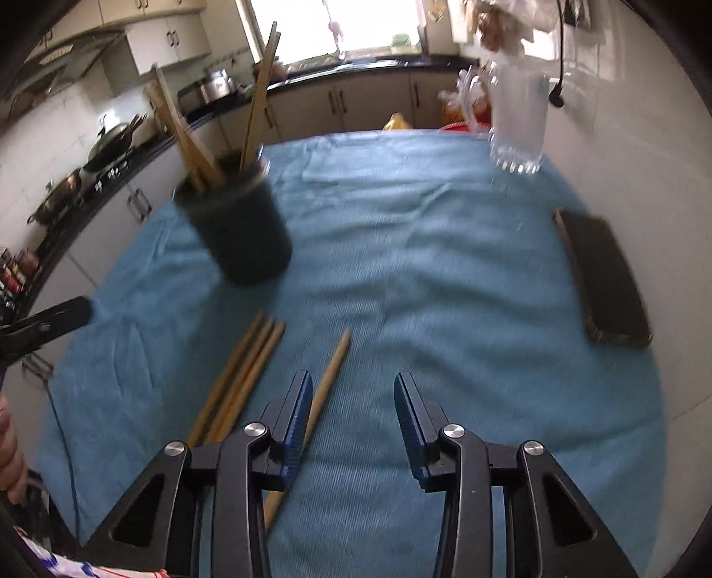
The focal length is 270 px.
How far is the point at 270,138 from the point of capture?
130.1 cm

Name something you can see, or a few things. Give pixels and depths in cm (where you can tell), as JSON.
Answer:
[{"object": "clear glass jug", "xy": [515, 120]}, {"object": "blue cloth", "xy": [422, 275], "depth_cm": 20.7}, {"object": "dark holder", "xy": [240, 226], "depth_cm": 18.8}]

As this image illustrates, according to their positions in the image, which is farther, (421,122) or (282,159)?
(421,122)

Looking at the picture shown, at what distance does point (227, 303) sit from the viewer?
0.23 meters

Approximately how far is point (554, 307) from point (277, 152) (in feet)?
1.62

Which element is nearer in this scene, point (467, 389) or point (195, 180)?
point (467, 389)

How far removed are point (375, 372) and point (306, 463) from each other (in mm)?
71

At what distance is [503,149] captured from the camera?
28.9 centimetres

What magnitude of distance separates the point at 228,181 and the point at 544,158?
1.468 feet

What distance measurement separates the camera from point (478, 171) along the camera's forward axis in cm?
29.4

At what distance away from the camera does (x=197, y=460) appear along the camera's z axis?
65 millimetres

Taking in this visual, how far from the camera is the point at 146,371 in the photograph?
0.645 feet

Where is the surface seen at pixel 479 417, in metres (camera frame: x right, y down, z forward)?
(0.075, 0.064, 0.138)

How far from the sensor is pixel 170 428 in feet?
0.53

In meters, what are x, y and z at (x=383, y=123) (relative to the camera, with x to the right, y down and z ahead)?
(0.164, -0.932, 1.150)

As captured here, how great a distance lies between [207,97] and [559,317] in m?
1.80

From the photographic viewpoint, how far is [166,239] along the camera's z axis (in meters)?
0.33

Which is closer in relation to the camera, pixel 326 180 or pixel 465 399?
pixel 465 399
